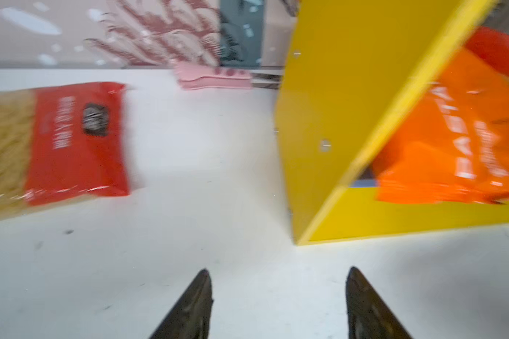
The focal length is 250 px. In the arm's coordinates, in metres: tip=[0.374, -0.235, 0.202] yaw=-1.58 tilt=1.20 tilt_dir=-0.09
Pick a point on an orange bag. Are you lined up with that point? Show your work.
Orange bag: at (472, 149)
Where the gripper would land if lowered straight down: (234, 335)
Offset right in the picture ≈ 0.151 m
Offset up in the picture ≈ 0.087 m
Picture right, in the arm's axes = (cos(yaw), sin(yaw)) = (cos(-1.58), sin(-1.58)) = (-0.009, -1.000)
Picture up, in the arm's axes = (-sin(yaw), cos(yaw)) = (1.000, -0.009)
Move = offset right × picture right + offset up × picture up = 0.151 × (-0.009, -1.000) + 0.087 × (1.000, -0.009) = (0.086, -0.152) m
Goal = tip + move = (0.374, -0.235) + (0.086, -0.152) = (0.460, -0.387) m
Distance to move = √(0.086² + (-0.152)²) = 0.175 m
Lined up (within 0.02 m)? 0.175 ≥ 0.02, so no
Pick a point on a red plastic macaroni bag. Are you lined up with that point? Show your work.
Red plastic macaroni bag: at (23, 149)
Where the gripper would land if lowered straight down: (234, 335)
Offset right in the picture ≈ -0.238 m
Offset up in the picture ≈ 0.143 m
Picture right, in the arm's axes = (cos(yaw), sin(yaw)) = (cos(-1.58), sin(-1.58)) = (-0.009, -1.000)
Picture up, in the arm's axes = (-sin(yaw), cos(yaw)) = (1.000, -0.009)
Move = offset right × picture right + offset up × picture up = -0.238 × (-0.009, -1.000) + 0.143 × (1.000, -0.009) = (0.145, 0.237) m
Goal = tip + move = (0.374, -0.235) + (0.145, 0.237) = (0.519, 0.002) m
Distance to move = √(0.145² + 0.237²) = 0.278 m
Lined up (within 0.02 m)? 0.278 ≥ 0.02, so no
